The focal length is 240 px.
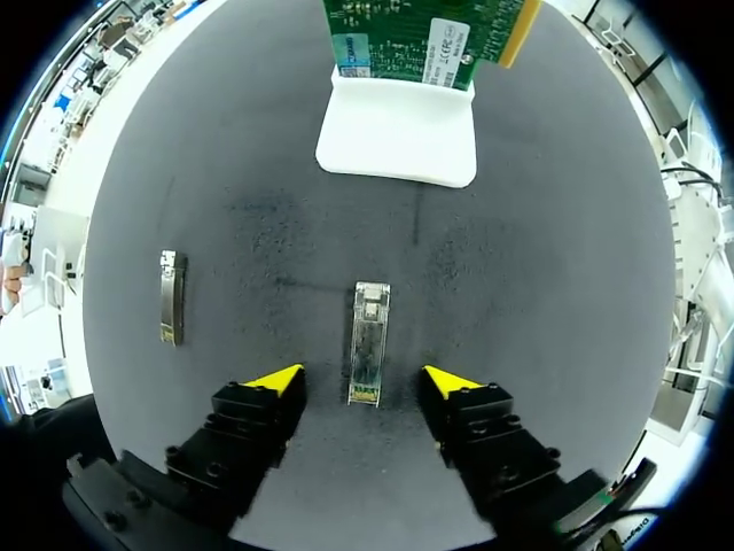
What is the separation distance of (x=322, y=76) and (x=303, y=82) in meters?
0.014

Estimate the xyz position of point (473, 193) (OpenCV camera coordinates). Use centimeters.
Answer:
(5.3, -4.4, 10.9)

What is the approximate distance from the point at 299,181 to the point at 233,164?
0.163 ft

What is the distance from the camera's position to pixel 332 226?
0.112 meters

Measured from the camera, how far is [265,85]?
0.119m

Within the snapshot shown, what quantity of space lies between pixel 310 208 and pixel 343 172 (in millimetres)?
24

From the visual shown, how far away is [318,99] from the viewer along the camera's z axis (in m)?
0.116

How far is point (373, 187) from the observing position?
0.112 m

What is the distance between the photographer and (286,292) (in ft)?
0.366

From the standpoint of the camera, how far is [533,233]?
4.20 inches

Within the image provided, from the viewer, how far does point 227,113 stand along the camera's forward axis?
11.9 centimetres

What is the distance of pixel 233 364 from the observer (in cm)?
11.1

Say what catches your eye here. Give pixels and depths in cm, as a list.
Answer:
- white card stand (395,150): 10.6 cm
- optical module (367,338): 10.4 cm

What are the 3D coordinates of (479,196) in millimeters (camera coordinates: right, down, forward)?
(56, -42, 109)

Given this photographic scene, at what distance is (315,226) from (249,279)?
44 mm
